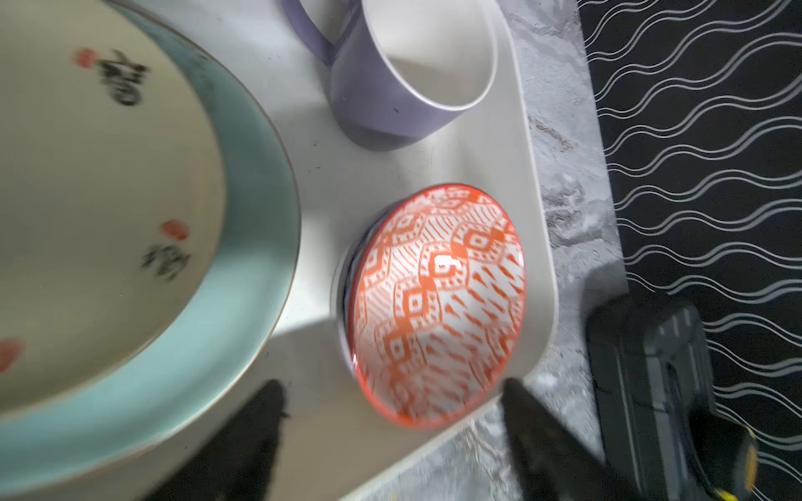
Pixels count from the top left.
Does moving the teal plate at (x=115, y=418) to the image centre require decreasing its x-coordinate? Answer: no
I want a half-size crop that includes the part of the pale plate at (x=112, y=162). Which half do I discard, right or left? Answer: right
